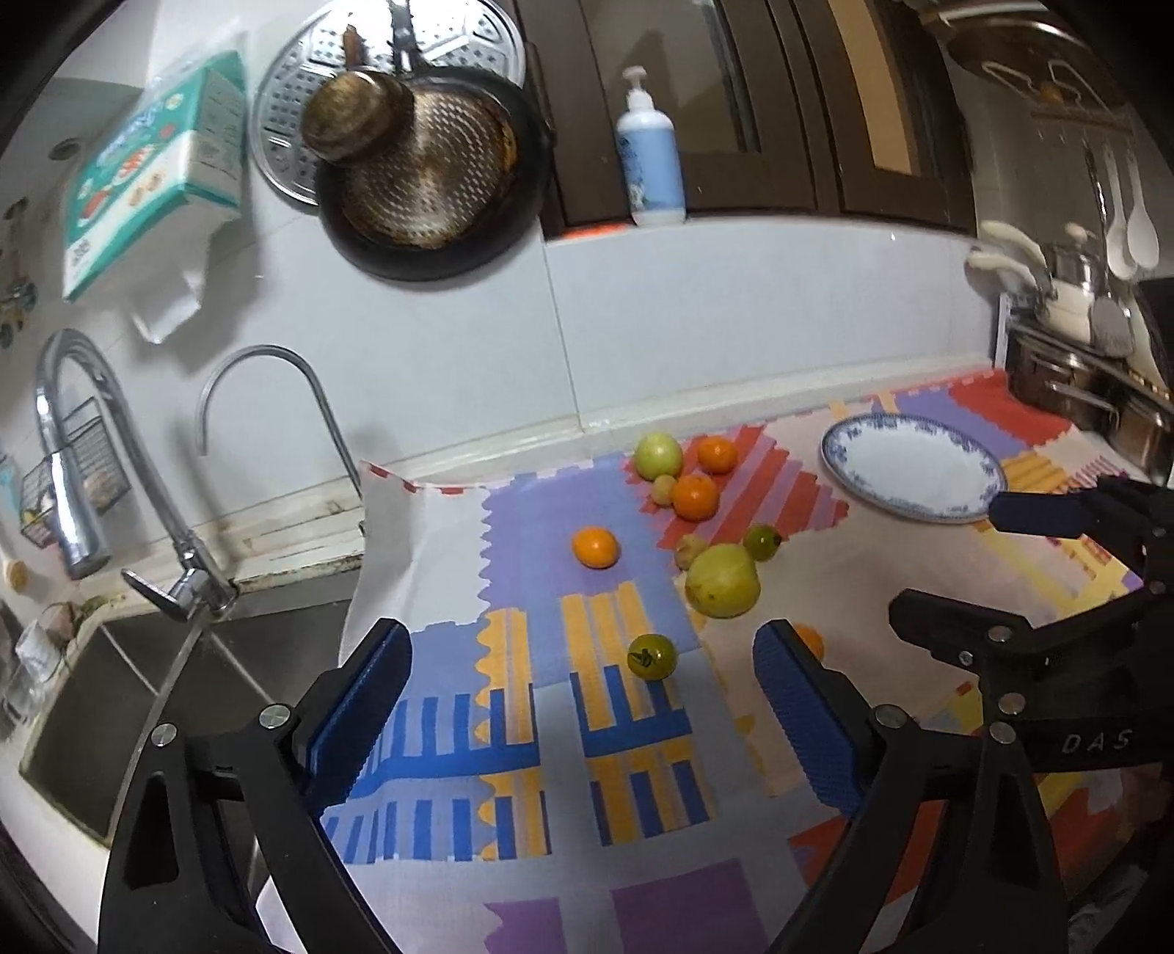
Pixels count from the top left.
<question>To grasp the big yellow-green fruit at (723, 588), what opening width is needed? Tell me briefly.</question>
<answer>Something like 48 mm.</answer>
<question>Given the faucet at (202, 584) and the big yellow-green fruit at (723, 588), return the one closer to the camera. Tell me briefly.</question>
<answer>the big yellow-green fruit</answer>
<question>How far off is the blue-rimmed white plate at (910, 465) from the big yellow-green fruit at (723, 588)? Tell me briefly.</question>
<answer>Roughly 293 mm in a straight line.</answer>
